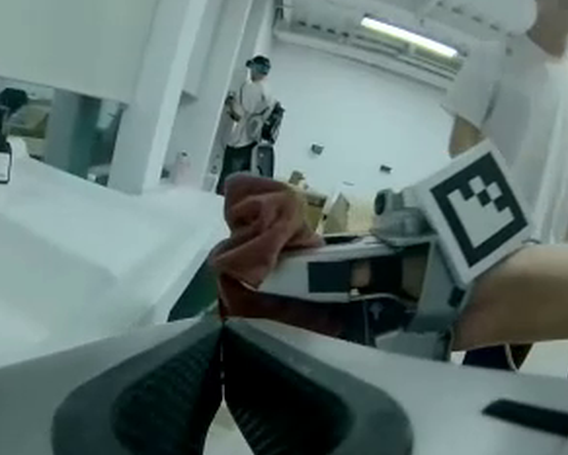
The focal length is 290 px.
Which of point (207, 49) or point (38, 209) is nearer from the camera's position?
point (38, 209)

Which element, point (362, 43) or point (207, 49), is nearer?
point (207, 49)

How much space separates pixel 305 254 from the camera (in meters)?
0.20

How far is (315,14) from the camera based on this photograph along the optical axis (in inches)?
139.41

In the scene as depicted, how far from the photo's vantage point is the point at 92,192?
1.564ft

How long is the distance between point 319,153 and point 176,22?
362.1 cm

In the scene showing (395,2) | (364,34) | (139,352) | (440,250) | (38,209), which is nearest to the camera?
(139,352)

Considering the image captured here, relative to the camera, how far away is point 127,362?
0.232ft

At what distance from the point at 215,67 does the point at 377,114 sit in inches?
122.12

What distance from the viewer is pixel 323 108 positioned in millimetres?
4383

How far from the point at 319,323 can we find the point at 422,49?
4.81 m

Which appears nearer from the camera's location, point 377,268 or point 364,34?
point 377,268

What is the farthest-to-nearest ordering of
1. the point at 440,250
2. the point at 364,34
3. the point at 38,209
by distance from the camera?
the point at 364,34, the point at 38,209, the point at 440,250

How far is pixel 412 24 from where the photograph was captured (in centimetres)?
297.0

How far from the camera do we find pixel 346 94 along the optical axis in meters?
4.34

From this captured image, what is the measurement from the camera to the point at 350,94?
170.97 inches

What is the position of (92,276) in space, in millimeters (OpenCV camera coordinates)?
(-211, 62, 288)

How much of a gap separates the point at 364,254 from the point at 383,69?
4988mm

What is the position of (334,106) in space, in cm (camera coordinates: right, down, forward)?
(83.8, -184.1, 438.3)

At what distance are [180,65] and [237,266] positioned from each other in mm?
1440

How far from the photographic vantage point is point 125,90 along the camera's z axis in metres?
1.13

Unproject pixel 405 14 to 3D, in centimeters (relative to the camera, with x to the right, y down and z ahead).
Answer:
(148.7, -230.4, 280.9)

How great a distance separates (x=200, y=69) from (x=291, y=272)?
2309mm
